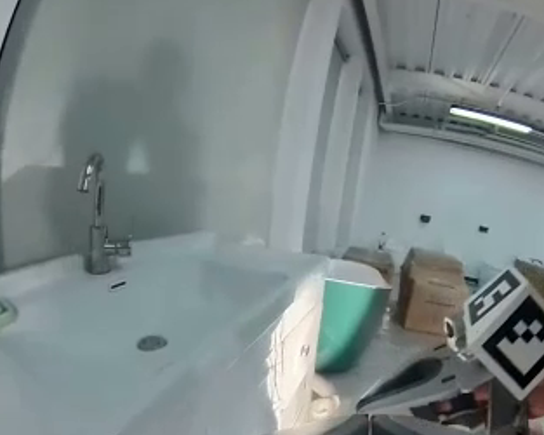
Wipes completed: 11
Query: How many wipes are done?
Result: 11 wipes.
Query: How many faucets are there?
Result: Just one.
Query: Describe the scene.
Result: A white sink with a chrome faucet fills the left side, in front of a shiny grey panel. To the right are a green and white container, cardboard boxes and a block with black and white markers, in a room with a lit ceiling light.
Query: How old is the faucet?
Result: I can't tell the faucet's age from a photo.
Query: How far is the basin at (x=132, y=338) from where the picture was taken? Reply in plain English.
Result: Seen from the camera, the basin at (x=132, y=338) lies at a depth of 559 millimeters.
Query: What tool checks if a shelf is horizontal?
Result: A spirit level.
